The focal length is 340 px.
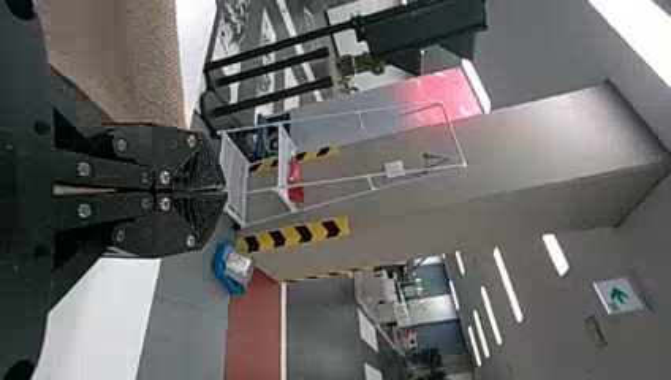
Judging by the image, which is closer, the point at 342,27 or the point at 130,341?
the point at 130,341

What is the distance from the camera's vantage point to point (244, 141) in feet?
9.065

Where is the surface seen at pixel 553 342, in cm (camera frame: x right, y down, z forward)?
(269.1, 195.4, 431.3)

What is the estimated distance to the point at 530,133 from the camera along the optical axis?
2199 mm

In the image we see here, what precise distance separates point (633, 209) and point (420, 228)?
1477 mm

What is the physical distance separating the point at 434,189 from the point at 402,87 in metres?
1.003

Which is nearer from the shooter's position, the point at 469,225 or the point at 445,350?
the point at 469,225

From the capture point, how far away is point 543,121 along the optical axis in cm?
222.0

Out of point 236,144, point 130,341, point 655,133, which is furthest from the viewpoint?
point 236,144

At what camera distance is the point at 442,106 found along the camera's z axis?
2294 mm

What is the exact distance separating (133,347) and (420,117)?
2366 mm

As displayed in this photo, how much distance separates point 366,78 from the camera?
10341mm

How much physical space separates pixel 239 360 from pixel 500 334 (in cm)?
651.4

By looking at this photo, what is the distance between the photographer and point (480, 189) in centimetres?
209.9

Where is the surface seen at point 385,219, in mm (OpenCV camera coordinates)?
(283, 195, 2188)

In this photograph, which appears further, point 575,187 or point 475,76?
point 475,76

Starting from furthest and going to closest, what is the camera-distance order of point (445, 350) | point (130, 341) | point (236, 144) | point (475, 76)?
1. point (445, 350)
2. point (475, 76)
3. point (236, 144)
4. point (130, 341)

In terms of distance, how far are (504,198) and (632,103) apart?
1.015 m

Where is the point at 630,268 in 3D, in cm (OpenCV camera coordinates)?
(212.5, 58.5, 249.5)

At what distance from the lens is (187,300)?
1.745 meters

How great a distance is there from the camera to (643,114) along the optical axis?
2.069m

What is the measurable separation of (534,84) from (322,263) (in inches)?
110.79

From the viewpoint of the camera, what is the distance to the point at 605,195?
7.085ft
